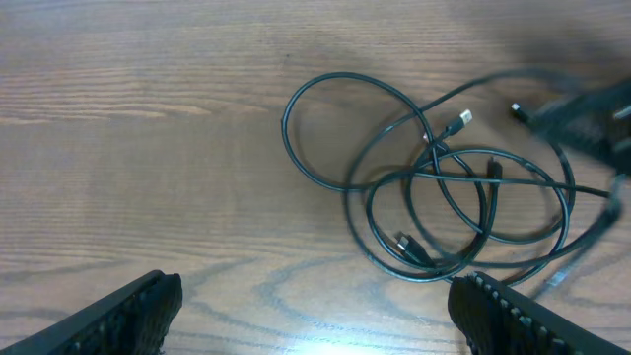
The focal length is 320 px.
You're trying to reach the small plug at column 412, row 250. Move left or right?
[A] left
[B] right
[B] right
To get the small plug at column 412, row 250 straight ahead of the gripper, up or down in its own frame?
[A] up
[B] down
[B] down
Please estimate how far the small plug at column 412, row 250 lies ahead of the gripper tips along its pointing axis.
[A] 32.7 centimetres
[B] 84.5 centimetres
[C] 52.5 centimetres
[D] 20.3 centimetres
[D] 20.3 centimetres
